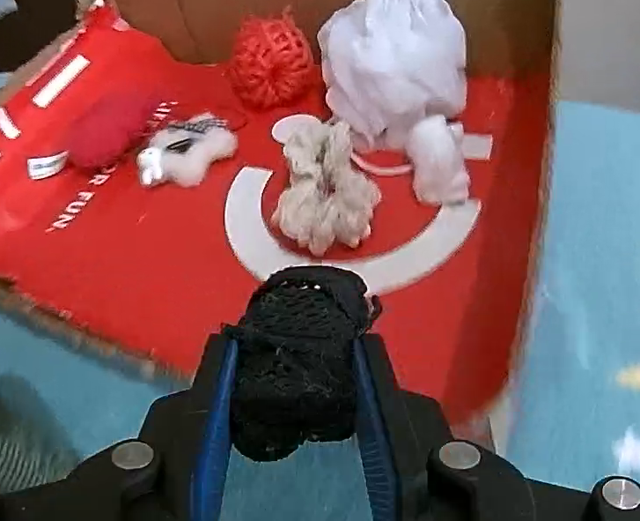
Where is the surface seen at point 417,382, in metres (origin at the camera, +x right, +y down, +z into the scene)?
(0.039, 0.048, 0.209)

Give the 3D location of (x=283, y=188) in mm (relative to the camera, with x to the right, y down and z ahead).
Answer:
(-20, -40, 300)

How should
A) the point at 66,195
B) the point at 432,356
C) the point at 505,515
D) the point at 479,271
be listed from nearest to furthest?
the point at 505,515, the point at 432,356, the point at 479,271, the point at 66,195

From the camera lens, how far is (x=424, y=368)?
213mm

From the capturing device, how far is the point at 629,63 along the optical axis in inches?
42.68

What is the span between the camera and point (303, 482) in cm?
19.5

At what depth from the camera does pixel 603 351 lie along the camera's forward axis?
20.5 centimetres

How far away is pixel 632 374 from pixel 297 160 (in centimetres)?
18.6

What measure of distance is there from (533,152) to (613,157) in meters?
0.062

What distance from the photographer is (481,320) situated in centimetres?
22.0

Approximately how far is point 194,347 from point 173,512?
17.2cm

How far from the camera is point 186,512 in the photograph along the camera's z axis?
0.232 feet

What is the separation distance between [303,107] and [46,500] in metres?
0.315

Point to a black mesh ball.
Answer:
(296, 374)

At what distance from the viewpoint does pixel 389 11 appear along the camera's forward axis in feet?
0.915

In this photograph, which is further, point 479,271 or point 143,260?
point 143,260

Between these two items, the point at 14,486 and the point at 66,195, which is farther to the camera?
the point at 66,195

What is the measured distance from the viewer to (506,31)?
0.305 m
